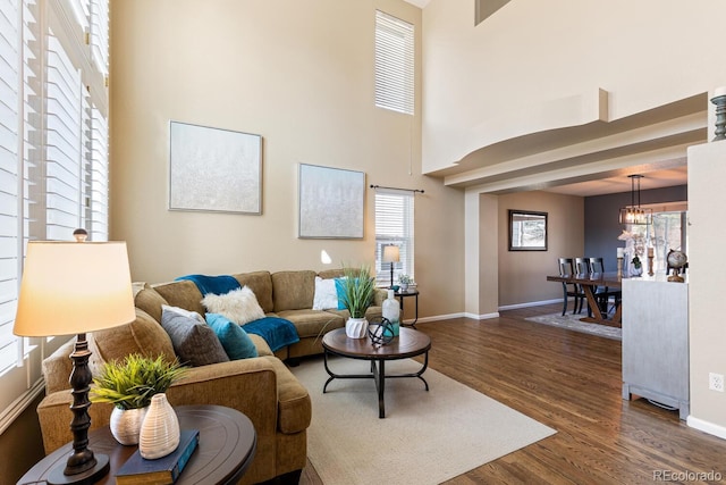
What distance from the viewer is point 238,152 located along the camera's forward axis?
4195 mm

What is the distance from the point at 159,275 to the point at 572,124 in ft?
15.4

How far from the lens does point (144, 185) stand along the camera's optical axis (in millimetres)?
3719

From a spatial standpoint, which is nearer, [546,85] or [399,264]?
[546,85]

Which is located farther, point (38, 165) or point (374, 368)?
point (374, 368)

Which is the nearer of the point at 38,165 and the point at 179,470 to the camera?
the point at 179,470

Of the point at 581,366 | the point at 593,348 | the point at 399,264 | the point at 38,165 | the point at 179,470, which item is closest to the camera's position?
the point at 179,470

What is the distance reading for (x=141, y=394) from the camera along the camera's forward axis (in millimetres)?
1107

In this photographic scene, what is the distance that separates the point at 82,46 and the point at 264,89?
94.9 inches

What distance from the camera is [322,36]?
4855 millimetres

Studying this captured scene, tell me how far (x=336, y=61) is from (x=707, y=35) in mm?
4023

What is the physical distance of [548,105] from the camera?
354cm

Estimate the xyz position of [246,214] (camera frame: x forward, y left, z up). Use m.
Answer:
(4.25, 1.47, 0.36)

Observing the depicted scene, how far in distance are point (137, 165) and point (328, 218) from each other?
7.66 feet

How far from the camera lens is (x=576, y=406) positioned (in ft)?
8.86

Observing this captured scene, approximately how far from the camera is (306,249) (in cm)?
468

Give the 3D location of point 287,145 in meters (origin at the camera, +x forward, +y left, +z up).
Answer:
(4.56, 1.03, 1.31)

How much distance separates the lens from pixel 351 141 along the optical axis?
5082 mm

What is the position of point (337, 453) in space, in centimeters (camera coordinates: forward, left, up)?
(209, 16, -132)

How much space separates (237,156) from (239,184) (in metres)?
0.35

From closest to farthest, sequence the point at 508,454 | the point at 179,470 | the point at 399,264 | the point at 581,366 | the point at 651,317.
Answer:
1. the point at 179,470
2. the point at 508,454
3. the point at 651,317
4. the point at 581,366
5. the point at 399,264

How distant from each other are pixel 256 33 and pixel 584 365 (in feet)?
18.4

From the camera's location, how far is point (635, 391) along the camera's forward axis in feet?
9.17
